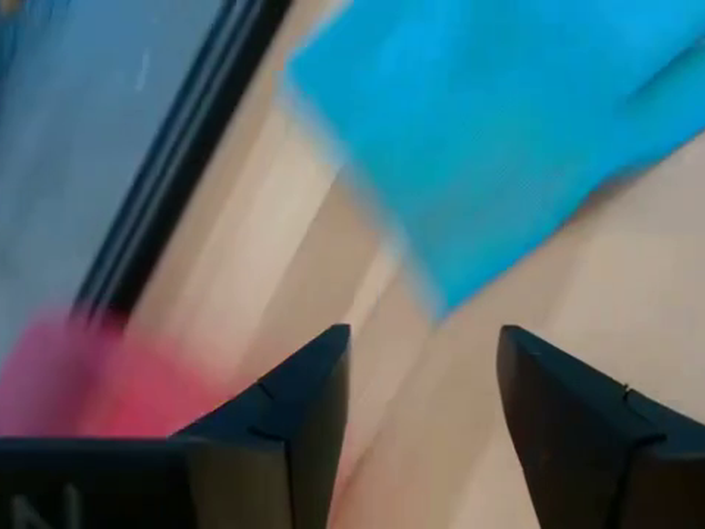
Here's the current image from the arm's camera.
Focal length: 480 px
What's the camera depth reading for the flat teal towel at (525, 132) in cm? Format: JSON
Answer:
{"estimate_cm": 22.2}
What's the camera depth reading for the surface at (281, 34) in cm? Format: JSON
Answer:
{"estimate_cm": 31.9}
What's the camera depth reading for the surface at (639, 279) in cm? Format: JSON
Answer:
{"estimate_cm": 19.2}
